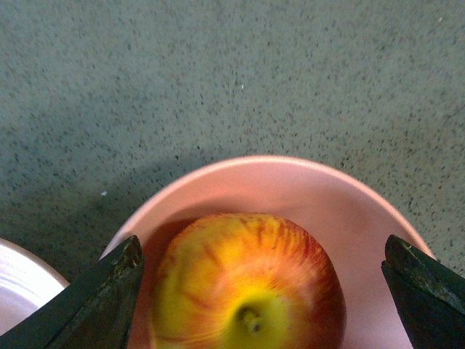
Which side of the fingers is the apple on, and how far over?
To line the gripper up with the apple, it needs to move 0.2 in to the left.
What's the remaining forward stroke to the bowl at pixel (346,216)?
The approach-axis offset between the TCP and the bowl at pixel (346,216) is 0.8 in.
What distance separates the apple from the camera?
In this image, the depth of the apple is roughly 3.5 in.
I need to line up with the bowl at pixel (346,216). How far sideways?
The TCP must translate sideways to align with the bowl at pixel (346,216), by 1.5 in to the right.
